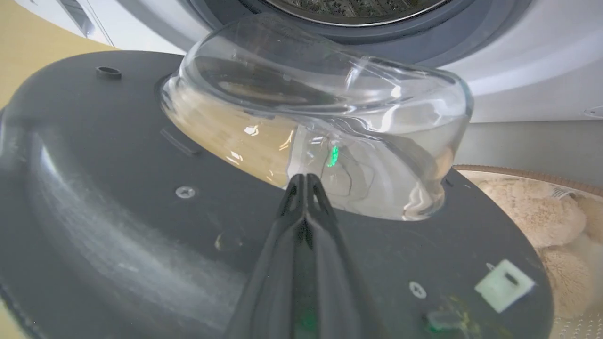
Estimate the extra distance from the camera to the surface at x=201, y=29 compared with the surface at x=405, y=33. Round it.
6 centimetres
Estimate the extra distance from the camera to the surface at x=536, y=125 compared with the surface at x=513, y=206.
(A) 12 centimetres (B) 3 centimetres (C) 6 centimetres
C
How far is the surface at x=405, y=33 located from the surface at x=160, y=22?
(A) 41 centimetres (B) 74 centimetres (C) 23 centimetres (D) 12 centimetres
A
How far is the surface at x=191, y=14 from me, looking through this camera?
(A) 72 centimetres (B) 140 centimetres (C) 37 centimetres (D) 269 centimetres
C
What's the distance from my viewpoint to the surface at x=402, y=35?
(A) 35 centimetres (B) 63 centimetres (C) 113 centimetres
A
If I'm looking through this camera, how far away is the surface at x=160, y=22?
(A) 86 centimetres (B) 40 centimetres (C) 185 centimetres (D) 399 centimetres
B
